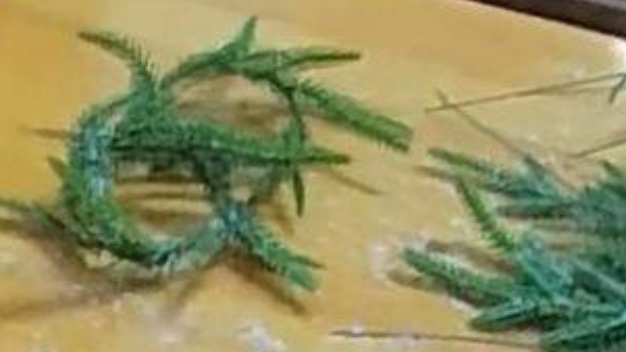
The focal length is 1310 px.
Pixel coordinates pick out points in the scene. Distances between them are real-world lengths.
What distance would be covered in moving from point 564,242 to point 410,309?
7.4 cm

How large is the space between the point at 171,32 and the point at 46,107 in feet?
0.347

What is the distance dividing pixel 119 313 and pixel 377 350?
94 mm

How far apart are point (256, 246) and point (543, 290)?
0.109 meters

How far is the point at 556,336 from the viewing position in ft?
1.575

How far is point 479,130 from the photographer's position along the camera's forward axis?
597 millimetres

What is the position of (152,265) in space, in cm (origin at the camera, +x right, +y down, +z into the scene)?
(-6.0, 3.4, 49.0)

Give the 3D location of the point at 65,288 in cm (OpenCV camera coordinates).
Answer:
(-9.2, 4.2, 48.3)

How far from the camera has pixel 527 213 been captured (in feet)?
1.784

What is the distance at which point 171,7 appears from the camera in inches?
25.81

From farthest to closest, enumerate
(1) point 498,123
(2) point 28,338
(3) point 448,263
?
(1) point 498,123
(3) point 448,263
(2) point 28,338

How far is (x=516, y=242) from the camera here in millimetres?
526

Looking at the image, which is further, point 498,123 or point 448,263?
point 498,123

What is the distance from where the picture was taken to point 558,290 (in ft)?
1.631

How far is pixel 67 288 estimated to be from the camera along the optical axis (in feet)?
1.586

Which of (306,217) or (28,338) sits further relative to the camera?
(306,217)

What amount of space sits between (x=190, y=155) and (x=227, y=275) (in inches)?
2.36

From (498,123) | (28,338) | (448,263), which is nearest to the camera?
(28,338)

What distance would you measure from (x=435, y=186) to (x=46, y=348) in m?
0.182

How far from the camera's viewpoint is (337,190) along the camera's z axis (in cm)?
54.5

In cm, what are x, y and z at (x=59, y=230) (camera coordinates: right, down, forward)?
(-9.7, 2.1, 49.6)

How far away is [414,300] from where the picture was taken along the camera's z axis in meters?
0.496
